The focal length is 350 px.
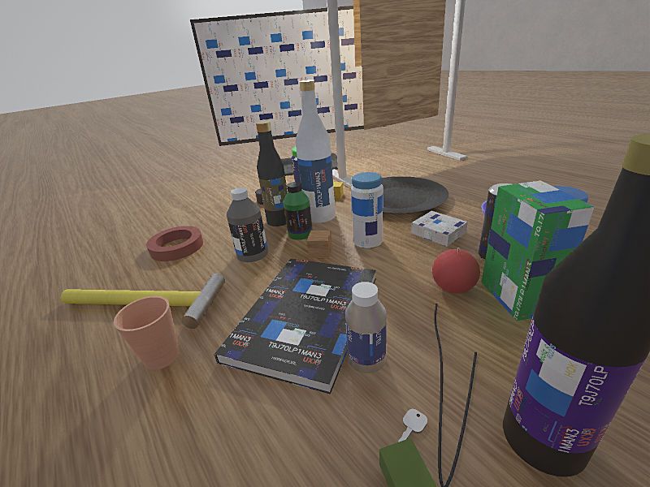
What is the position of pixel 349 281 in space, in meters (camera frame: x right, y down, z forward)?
(0.041, 0.063, 0.580)

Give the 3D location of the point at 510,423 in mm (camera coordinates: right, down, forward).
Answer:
(184, 179, 345)

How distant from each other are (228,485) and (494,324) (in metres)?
0.389

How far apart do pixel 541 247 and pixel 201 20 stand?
1.014 metres

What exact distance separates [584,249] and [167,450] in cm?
43.7

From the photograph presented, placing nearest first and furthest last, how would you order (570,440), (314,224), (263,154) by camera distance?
(570,440) → (263,154) → (314,224)

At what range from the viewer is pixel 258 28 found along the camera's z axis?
985 millimetres

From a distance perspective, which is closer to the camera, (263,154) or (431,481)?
(431,481)

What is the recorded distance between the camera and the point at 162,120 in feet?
7.551

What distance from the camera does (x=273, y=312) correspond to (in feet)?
1.733

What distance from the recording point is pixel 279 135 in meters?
1.137

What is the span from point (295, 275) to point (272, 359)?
18.4 cm

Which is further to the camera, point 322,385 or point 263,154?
point 263,154

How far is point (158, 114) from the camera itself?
2541mm

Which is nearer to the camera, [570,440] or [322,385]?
[570,440]

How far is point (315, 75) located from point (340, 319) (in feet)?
2.769

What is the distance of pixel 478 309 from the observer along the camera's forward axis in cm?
52.3

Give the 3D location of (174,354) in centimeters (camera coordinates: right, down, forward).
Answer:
(-20.9, 15.4, 48.1)

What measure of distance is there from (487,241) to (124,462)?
599 mm

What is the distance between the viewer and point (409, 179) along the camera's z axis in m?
0.971

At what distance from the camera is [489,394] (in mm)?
401

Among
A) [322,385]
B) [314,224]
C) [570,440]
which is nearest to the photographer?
[570,440]

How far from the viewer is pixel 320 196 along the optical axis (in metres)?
0.784
